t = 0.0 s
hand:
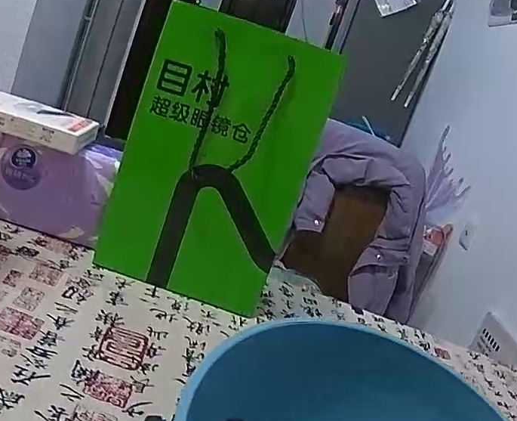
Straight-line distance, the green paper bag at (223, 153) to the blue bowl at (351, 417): 36 cm.
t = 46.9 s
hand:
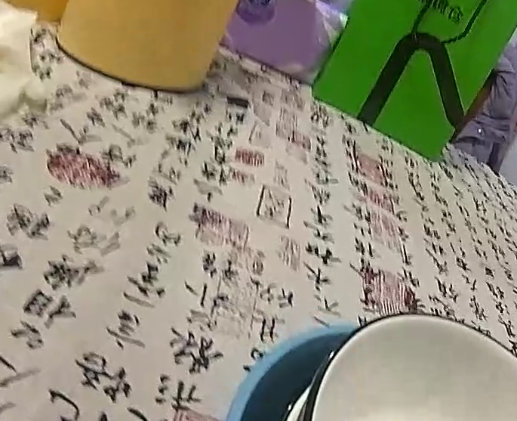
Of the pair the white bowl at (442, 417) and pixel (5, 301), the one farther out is pixel (5, 301).
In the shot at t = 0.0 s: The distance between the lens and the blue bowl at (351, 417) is 22 cm.
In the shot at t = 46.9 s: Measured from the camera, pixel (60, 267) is 26 cm away.
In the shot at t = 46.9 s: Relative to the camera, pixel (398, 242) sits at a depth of 45 cm.
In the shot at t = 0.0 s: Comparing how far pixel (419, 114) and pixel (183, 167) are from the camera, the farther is pixel (419, 114).
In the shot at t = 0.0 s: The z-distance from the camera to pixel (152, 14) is 477 cm.
